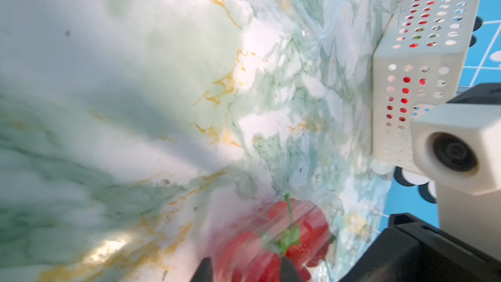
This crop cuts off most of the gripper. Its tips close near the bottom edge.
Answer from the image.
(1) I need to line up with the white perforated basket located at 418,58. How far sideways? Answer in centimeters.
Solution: right by 18.5cm
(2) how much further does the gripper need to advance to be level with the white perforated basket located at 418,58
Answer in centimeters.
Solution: roughly 18.5cm
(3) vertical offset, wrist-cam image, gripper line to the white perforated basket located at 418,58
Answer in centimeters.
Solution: up by 5.2cm
